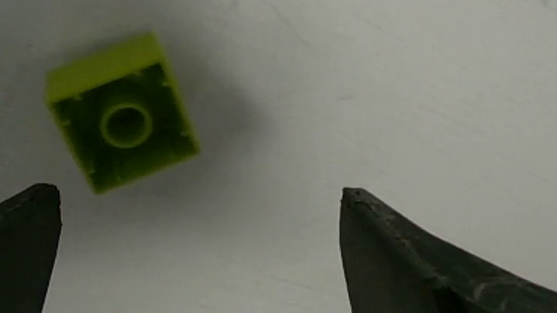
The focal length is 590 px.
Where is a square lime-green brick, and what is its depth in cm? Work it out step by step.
Pixel: (115, 105)
Edge pixels: (96, 54), (144, 176)
Apparent size = √((144 - 96)² + (176 - 54)²) = 131 px
Real size ≈ 3.6 cm
Depth = focal length × real size / apparent size = 590 × 3.6 / 131 = 16.2 cm
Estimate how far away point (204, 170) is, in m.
0.193
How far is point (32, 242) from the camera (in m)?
0.128
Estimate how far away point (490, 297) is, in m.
0.078
